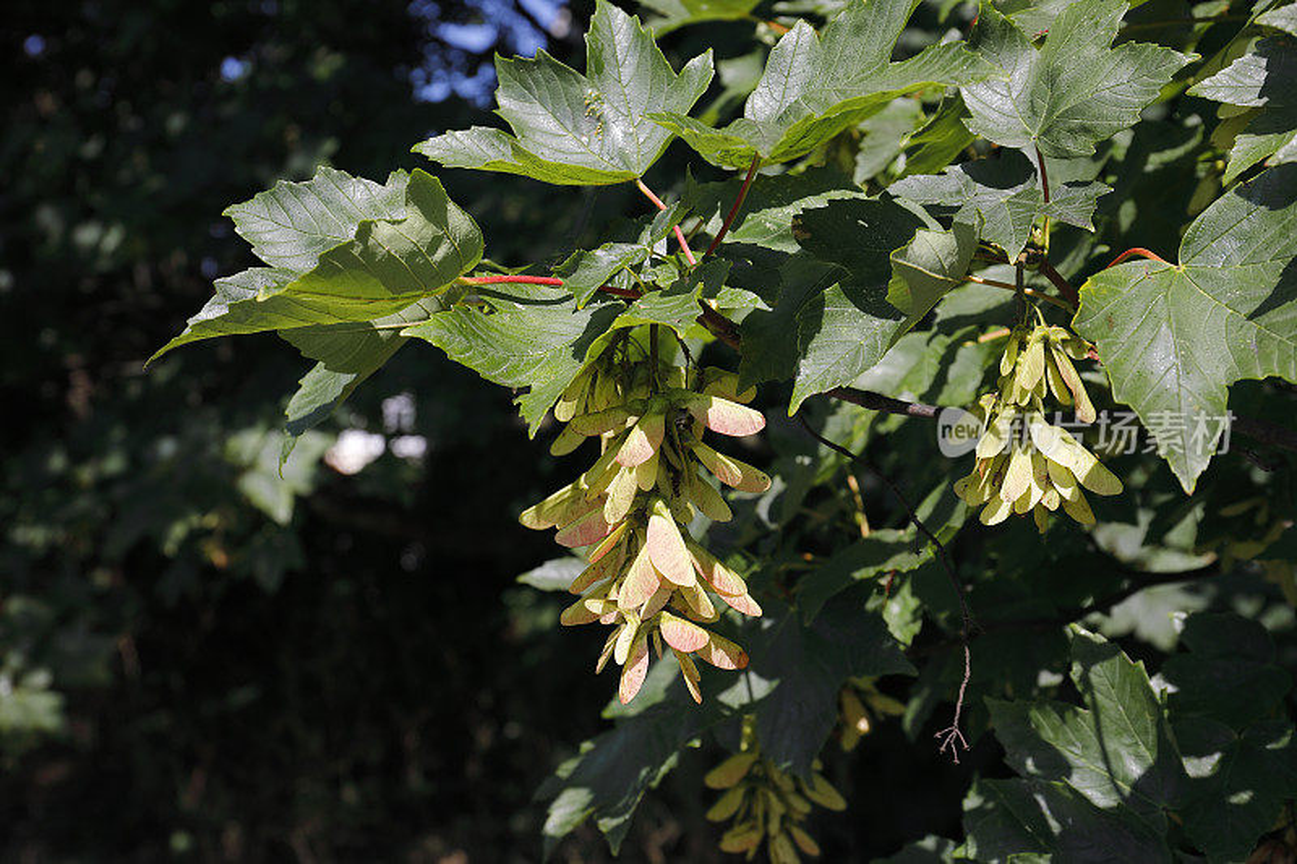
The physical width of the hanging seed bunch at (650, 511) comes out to 9 cm.
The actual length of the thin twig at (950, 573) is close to 16 cm.
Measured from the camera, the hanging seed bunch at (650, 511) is 50 cm away.
